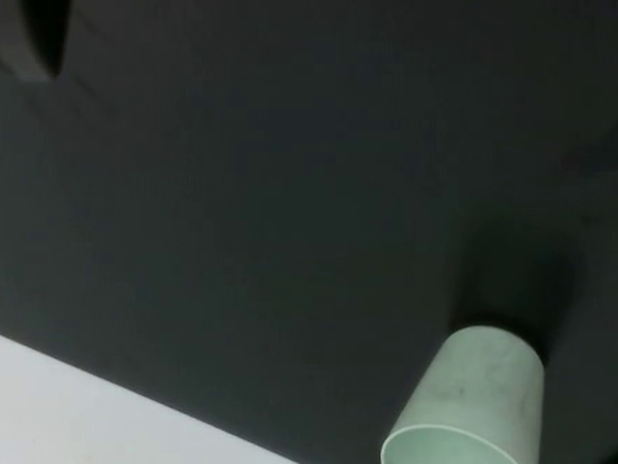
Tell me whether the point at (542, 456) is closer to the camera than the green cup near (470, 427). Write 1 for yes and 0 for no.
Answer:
0
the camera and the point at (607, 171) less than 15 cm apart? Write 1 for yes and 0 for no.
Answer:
0
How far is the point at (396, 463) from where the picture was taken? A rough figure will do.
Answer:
44 cm
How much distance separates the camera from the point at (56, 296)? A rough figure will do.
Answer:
61 cm
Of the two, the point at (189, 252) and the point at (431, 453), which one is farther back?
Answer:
The point at (189, 252)
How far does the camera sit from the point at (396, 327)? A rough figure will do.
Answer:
49 cm
